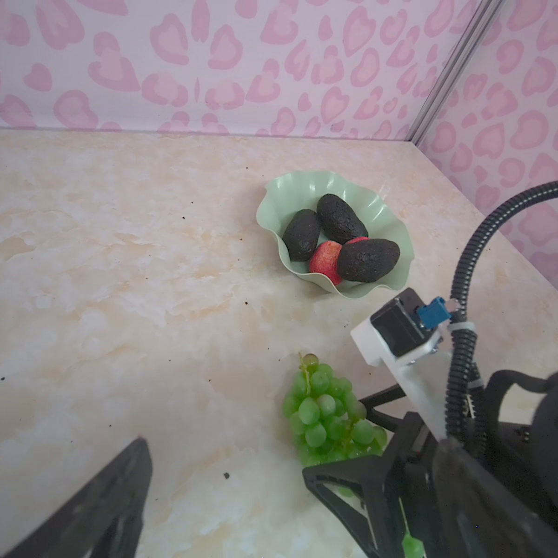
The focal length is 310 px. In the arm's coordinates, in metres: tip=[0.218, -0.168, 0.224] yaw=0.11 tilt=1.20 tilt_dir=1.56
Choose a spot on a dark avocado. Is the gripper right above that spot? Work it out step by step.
Dark avocado: pixel (302, 231)
Spot straight below the gripper: (211, 531)
Offset right in the picture ≈ 0.068 m
Offset up in the picture ≈ 0.296 m
Picture right, in the arm's axes = (cos(yaw), sin(yaw)) = (cos(0.11), sin(0.11)) = (0.994, 0.110)
Picture up, in the arm's axes = (-sin(yaw), cos(yaw)) = (-0.110, 0.994)
Move = offset right · picture right + offset up · picture up = 0.068 · (0.994, 0.110) + 0.296 · (-0.110, 0.994) = (0.035, 0.302) m
Goal = tip + move = (0.218, -0.168) + (0.035, 0.302) = (0.253, 0.134) m
Length of the move = √(0.035² + 0.302²) = 0.304 m
Lined up (within 0.02 m)? 0.304 ≥ 0.02, so no
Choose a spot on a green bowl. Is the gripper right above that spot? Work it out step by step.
Green bowl: pixel (296, 189)
Spot straight below the gripper: (211, 531)
Offset right in the picture ≈ 0.061 m
Offset up in the picture ≈ 0.383 m
Picture right, in the arm's axes = (cos(yaw), sin(yaw)) = (cos(0.11), sin(0.11)) = (0.994, 0.110)
Picture up, in the arm's axes = (-sin(yaw), cos(yaw)) = (-0.110, 0.994)
Move = offset right · picture right + offset up · picture up = 0.061 · (0.994, 0.110) + 0.383 · (-0.110, 0.994) = (0.019, 0.387) m
Goal = tip + move = (0.218, -0.168) + (0.019, 0.387) = (0.237, 0.219) m
Length of the move = √(0.019² + 0.387²) = 0.387 m
Lined up (within 0.02 m)? 0.387 ≥ 0.02, so no
